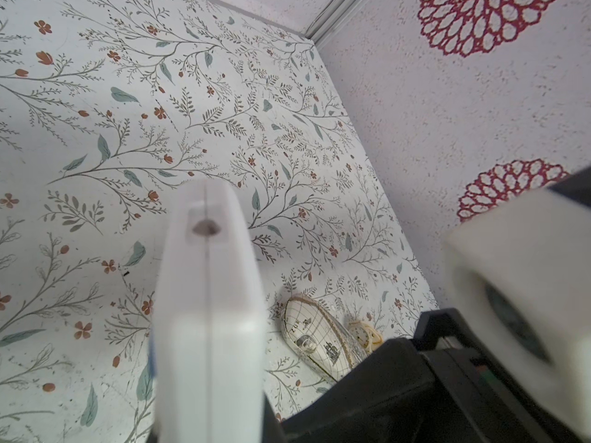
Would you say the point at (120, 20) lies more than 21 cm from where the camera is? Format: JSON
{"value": true}
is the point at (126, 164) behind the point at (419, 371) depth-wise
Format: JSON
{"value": true}
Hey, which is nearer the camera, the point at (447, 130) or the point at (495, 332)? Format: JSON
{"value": "point at (495, 332)"}
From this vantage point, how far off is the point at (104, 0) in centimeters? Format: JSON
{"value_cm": 35.3}
